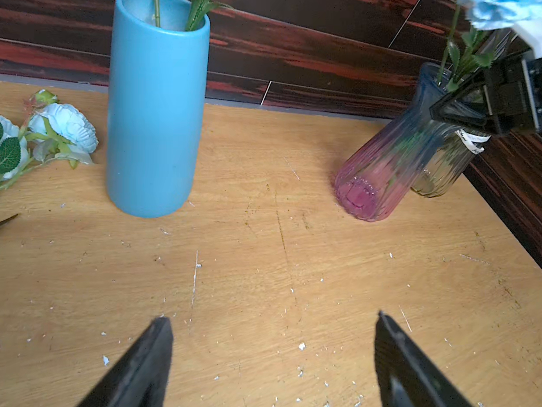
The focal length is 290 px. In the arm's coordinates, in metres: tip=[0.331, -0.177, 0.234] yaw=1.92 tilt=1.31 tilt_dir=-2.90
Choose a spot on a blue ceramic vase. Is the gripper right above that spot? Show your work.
Blue ceramic vase: at (154, 102)
Spot straight below the gripper: below the picture
Offset right in the picture ~ -0.077 m
Offset up in the picture ~ 0.179 m
Picture right, in the arm's axes = (cos(yaw), sin(yaw)) = (cos(1.92), sin(1.92)) = (-0.342, 0.940)
Picture up, in the arm's axes = (-sin(yaw), cos(yaw)) = (-0.940, -0.342)
Move = offset right * picture right + offset up * picture up = -0.077 * (-0.342, 0.940) + 0.179 * (-0.940, -0.342) = (-0.142, -0.134) m
New position = tip + move = (0.331, -0.177) + (-0.142, -0.134) = (0.189, -0.311) m
Length of the move = sqrt((-0.142)**2 + (-0.134)**2) = 0.195 m
Lined up (within 0.02 m)? 0.195 >= 0.02, so no
